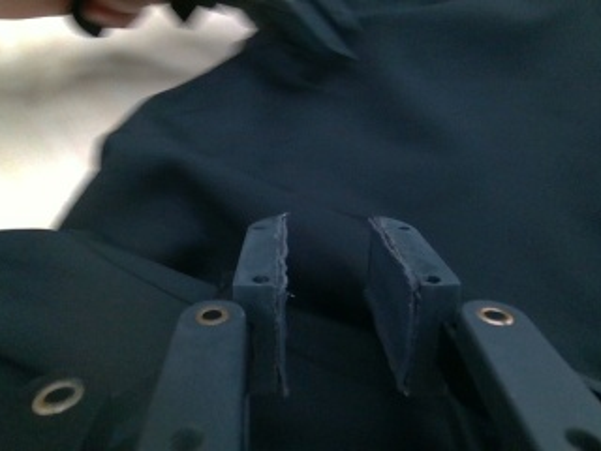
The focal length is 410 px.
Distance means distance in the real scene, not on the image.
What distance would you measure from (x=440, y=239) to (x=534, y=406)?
12.8 cm

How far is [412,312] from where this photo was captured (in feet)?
0.251

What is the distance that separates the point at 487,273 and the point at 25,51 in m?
0.326

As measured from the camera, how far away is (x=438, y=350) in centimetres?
7.7

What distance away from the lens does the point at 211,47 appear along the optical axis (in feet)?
0.941

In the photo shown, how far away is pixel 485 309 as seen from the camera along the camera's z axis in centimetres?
7.1

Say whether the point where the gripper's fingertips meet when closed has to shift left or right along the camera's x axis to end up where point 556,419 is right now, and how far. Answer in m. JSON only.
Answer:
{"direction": "right", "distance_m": 0.024}

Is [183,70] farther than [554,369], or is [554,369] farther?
[183,70]

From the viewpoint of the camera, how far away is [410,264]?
8.2cm

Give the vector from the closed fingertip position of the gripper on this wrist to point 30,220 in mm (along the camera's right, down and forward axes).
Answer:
(-143, -9, 91)

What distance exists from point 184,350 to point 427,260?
5.0cm

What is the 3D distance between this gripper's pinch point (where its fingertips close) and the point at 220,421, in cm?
6.8

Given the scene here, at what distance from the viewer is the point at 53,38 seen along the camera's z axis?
289 millimetres

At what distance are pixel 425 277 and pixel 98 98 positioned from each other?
0.249 m

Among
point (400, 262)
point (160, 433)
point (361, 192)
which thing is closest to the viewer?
point (160, 433)

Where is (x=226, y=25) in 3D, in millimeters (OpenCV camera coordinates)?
(-55, -150, 302)

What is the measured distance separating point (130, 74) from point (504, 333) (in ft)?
0.908

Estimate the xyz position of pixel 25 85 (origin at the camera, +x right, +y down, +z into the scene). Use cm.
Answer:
(-18.0, -9.2, 26.1)

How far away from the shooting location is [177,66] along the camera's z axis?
0.275 m

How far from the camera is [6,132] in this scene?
9.34 inches

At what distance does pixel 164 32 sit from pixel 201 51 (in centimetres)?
3.9

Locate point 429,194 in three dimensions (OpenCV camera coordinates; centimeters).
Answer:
(5.8, -1.4, 18.5)

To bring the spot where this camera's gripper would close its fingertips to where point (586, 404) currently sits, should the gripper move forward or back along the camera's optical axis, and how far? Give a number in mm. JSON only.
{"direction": "back", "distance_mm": 62}

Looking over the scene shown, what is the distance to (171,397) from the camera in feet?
0.172

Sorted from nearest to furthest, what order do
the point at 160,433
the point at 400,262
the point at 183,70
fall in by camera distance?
the point at 160,433 < the point at 400,262 < the point at 183,70

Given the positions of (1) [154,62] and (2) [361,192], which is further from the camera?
(1) [154,62]
